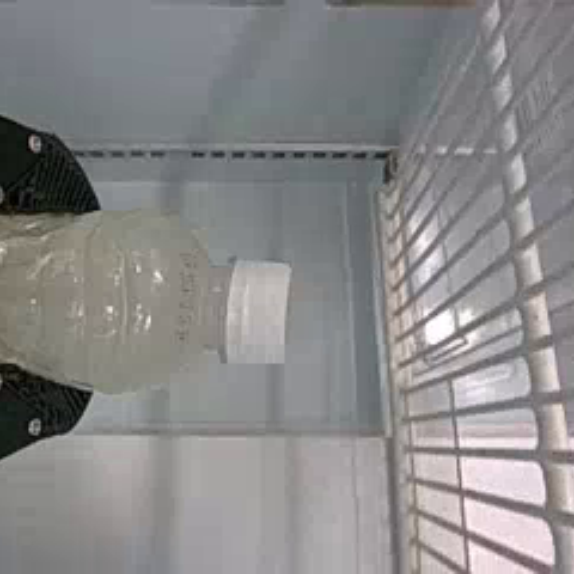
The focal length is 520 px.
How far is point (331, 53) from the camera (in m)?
0.271
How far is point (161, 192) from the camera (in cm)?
38.8
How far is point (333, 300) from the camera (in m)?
0.370
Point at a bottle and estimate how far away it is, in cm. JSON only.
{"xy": [99, 302], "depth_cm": 13.2}
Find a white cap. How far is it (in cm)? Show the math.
Pixel: (249, 343)
Endpoints: (228, 310), (285, 315)
Size in the image = √((285 - 228)² + (315 - 310)²) = 57 px
Physical size ≈ 1.6 cm
Distance = focal length × physical size / size in the image = 520 × 1.6 / 57 = 14.6 cm
